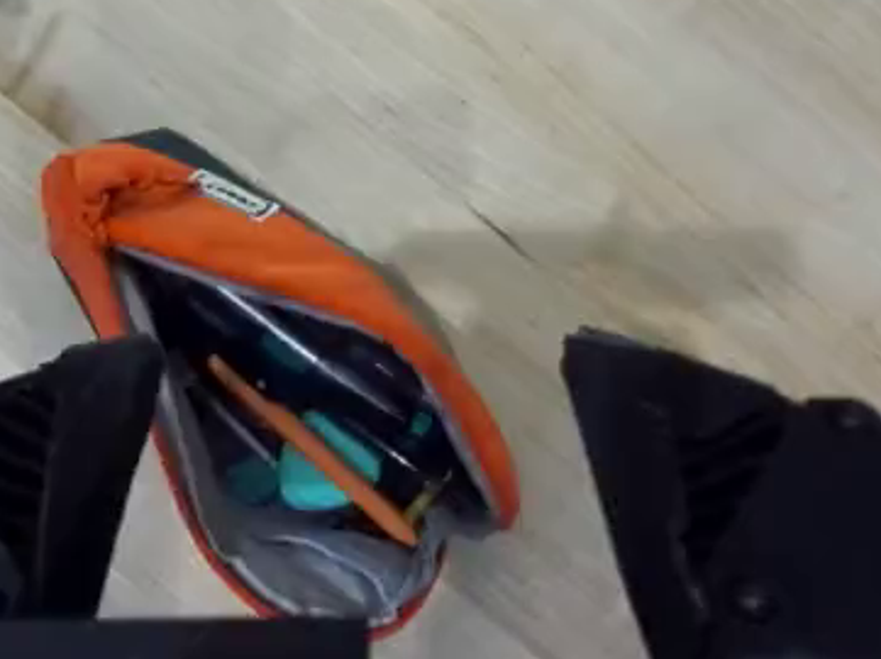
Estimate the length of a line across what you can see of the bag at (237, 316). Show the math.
Real span ≈ 21.9 cm
Edges: (122, 139), (421, 599)
Span in the image = sqrt((421 - 122)^2 + (599 - 139)^2) = 549 px
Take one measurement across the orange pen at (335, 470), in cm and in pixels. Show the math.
Real span ≈ 11.1 cm
Edges: (210, 357), (415, 542)
Span in the image = sqrt((415 - 210)^2 + (542 - 357)^2) = 276 px
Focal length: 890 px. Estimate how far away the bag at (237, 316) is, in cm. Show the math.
Distance from the camera = focal length * real span / span in the image = 890 * 21.9 / 549 = 35.5 cm
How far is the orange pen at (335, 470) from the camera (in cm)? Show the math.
Distance from the camera = focal length * real span / span in the image = 890 * 11.1 / 276 = 35.8 cm
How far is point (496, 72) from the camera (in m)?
0.39
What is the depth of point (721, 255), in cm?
38.2
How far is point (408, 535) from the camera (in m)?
0.36
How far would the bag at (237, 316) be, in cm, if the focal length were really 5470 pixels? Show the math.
Distance from the camera = focal length * real span / span in the image = 5470 * 21.9 / 549 = 218.2 cm
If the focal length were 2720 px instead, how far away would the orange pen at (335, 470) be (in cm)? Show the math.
Distance from the camera = focal length * real span / span in the image = 2720 * 11.1 / 276 = 109.4 cm
